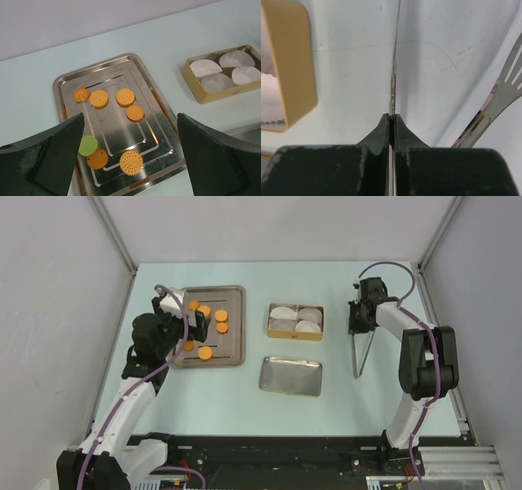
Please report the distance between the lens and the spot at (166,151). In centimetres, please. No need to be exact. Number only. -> 35
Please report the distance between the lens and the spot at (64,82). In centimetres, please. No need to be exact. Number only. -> 45
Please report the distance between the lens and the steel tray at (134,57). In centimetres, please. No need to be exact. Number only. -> 47
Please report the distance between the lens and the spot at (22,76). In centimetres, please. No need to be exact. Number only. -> 46
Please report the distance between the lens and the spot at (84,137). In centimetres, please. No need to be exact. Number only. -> 36
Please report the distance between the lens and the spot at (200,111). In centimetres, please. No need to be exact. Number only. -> 39
